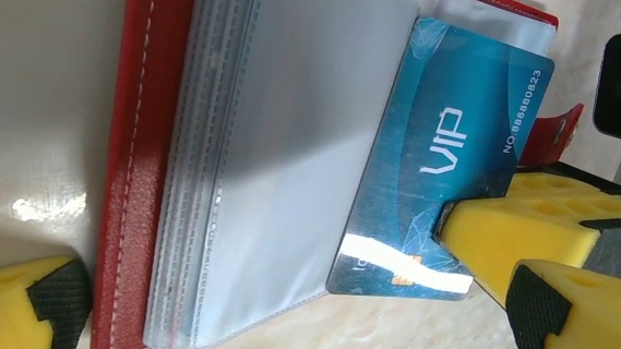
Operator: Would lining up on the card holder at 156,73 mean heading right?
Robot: no
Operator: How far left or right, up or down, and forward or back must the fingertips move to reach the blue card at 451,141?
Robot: 0.045 m right, 0.012 m up, 0.041 m forward
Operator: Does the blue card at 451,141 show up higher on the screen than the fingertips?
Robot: yes
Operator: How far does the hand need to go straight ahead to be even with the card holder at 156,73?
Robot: about 0.008 m
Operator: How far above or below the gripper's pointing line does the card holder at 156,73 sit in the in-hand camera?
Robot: 0.044 m up
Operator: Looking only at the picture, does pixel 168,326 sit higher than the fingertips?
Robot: no
